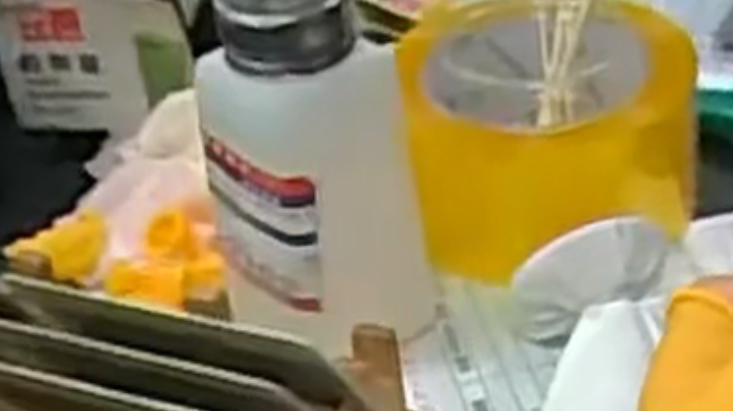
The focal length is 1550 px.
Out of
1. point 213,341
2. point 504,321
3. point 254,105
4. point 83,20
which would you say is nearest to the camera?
point 213,341

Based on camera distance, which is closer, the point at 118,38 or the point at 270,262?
the point at 270,262

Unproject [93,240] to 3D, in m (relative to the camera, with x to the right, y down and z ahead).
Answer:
(-0.094, 0.012, 0.546)

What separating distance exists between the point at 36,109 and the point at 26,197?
0.112ft

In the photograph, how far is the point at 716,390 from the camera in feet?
0.774

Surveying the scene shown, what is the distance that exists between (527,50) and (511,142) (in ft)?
0.283

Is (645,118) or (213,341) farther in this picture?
(645,118)

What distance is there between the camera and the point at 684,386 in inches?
9.49

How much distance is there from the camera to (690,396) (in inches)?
9.38

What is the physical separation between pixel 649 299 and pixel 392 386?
0.358 ft

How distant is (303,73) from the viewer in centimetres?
44.3

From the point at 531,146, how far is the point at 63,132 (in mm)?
195

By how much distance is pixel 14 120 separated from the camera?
600mm

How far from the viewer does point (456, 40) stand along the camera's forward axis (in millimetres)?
550

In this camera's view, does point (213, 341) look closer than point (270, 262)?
Yes

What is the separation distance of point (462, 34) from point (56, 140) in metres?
0.165

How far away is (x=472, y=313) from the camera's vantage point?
1.670 ft

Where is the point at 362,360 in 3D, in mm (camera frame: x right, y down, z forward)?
(-1, 38, 382)

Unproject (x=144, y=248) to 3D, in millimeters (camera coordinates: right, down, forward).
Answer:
(-76, 15, 543)

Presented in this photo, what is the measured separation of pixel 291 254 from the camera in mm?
463

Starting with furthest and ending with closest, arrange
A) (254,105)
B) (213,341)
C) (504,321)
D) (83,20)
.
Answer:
1. (83,20)
2. (504,321)
3. (254,105)
4. (213,341)

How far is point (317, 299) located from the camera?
0.472m

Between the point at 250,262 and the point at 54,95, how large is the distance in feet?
0.501
